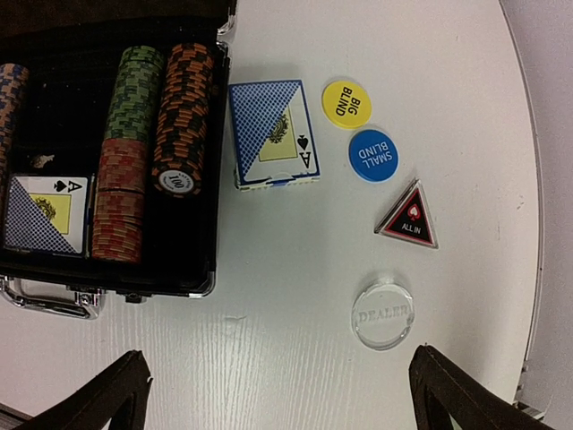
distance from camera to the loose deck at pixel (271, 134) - 24.3 centimeters.
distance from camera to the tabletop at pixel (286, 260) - 25.7 centimeters.
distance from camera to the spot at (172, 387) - 22.9 centimeters.
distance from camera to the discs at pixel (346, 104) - 27.5 centimeters.
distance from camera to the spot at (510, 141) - 31.7 centimeters.
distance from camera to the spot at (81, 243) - 20.4 centimeters.
